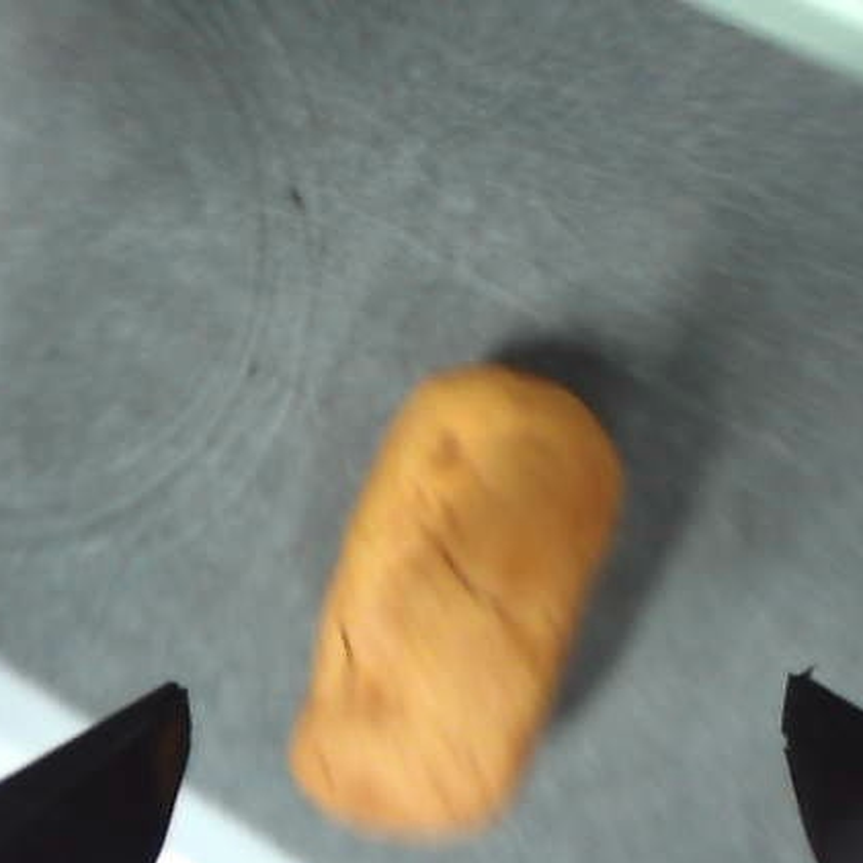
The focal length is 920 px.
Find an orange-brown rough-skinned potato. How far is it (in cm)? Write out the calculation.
Pixel: (490, 501)
Edge pixels: (372, 831), (534, 377)
Size in pixels = √((534 - 372)² + (831 - 377)²) = 482 px
True size ≈ 9.0 cm
Depth = focal length · true size / size in pixels = 920 · 9.0 / 482 = 17.2 cm
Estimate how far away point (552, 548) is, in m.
0.161
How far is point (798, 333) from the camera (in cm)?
18.6
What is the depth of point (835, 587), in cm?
19.0
